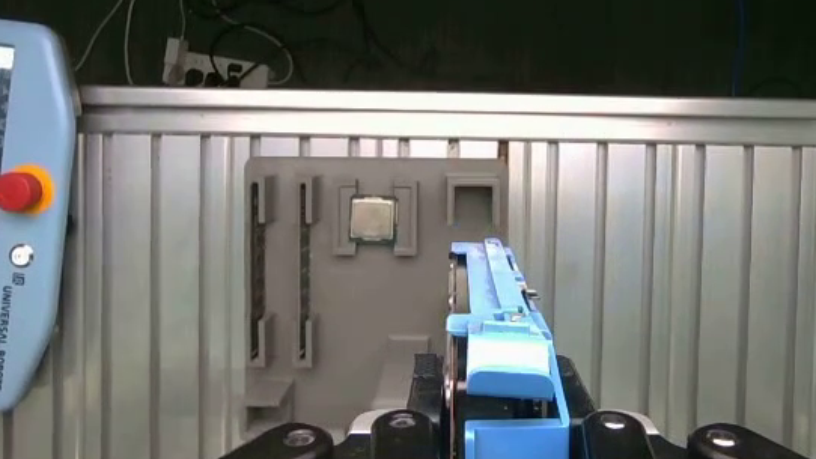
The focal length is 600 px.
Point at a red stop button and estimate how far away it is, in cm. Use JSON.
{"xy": [17, 190], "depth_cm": 41.9}
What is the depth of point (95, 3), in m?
1.300
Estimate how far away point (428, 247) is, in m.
0.467
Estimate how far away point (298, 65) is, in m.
1.303
